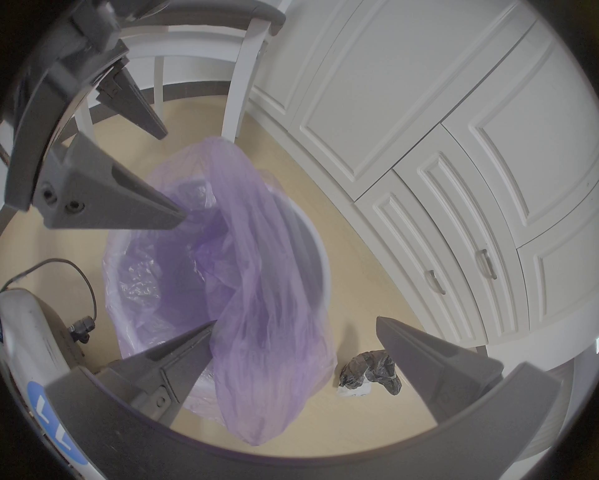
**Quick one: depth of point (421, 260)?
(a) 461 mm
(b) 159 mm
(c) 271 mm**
a

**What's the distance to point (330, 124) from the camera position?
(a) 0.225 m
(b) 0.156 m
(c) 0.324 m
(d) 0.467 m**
d

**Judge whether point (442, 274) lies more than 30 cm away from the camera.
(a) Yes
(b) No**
a

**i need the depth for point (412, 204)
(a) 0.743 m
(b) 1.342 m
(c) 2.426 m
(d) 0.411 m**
d

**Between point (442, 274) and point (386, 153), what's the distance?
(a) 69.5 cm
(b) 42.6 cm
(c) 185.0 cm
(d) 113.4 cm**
b

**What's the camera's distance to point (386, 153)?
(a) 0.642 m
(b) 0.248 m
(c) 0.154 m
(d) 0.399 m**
d

